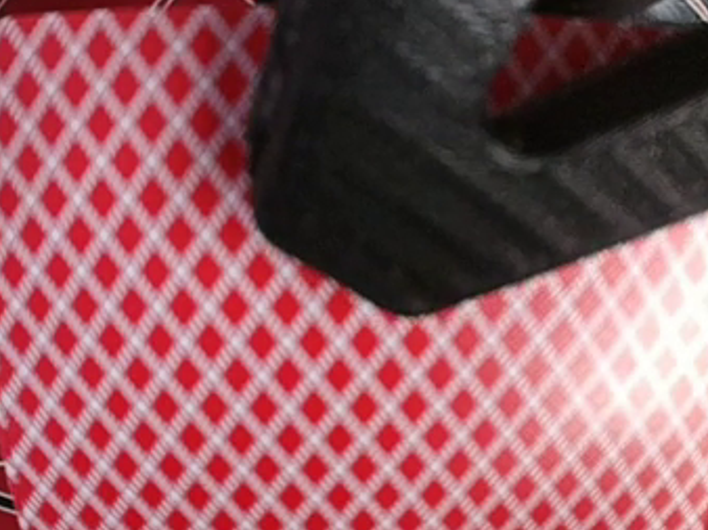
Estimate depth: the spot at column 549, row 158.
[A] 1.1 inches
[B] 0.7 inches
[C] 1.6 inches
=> [C]
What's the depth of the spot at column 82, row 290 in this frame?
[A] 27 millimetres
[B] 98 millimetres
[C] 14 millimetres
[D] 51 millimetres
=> [D]
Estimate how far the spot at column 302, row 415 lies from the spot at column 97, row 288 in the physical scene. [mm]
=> 18 millimetres
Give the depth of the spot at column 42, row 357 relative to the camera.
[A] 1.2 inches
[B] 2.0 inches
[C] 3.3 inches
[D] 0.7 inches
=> [B]
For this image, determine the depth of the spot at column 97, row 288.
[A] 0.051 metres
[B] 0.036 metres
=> [A]
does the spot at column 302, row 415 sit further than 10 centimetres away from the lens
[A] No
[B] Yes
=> [A]
